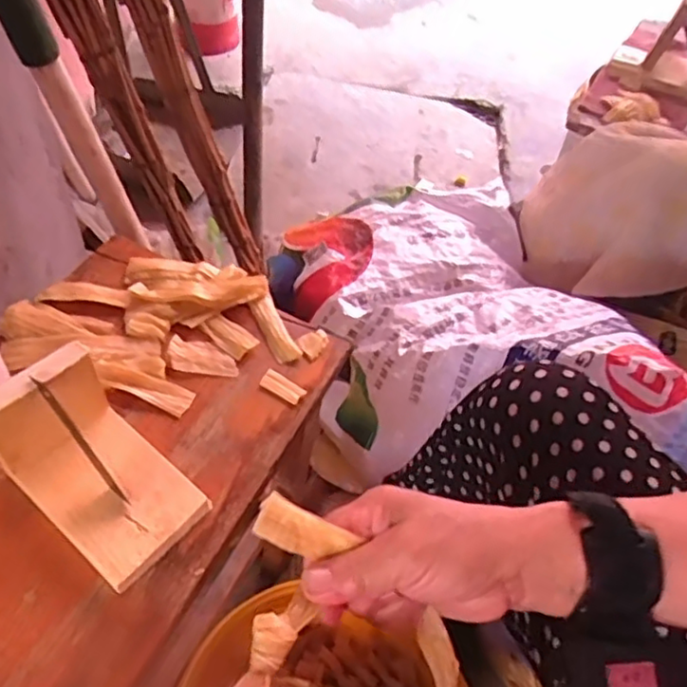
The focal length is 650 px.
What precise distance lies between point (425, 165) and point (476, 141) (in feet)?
0.43

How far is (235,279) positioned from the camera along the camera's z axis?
53.7 centimetres

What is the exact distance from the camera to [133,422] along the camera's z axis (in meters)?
0.46

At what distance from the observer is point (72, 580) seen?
1.271ft

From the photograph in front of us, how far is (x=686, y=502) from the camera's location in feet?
1.15

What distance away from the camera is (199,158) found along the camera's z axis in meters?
0.81

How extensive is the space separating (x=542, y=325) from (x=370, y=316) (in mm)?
202

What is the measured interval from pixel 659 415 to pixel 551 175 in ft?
1.52

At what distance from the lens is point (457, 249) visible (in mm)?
887

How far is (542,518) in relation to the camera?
0.34 metres

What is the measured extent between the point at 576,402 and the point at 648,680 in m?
0.19

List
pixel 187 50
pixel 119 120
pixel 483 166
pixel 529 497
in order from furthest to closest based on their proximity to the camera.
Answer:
pixel 483 166
pixel 187 50
pixel 119 120
pixel 529 497

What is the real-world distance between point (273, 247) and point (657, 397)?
613mm

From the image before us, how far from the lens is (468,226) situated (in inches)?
37.45

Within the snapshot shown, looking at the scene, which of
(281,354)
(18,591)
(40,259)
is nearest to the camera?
(18,591)

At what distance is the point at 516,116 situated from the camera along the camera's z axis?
1.43m

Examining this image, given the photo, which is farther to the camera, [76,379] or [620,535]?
[76,379]

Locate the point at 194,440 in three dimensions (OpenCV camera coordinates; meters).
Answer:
(-0.107, 0.069, 0.460)

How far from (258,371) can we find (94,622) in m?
0.20

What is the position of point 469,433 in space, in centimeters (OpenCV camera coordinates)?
(9.8, 7.1, 52.4)

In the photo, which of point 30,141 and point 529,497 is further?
point 30,141

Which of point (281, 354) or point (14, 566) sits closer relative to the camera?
point (14, 566)

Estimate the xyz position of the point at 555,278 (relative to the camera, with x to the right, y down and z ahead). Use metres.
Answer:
(0.321, -0.099, 1.014)
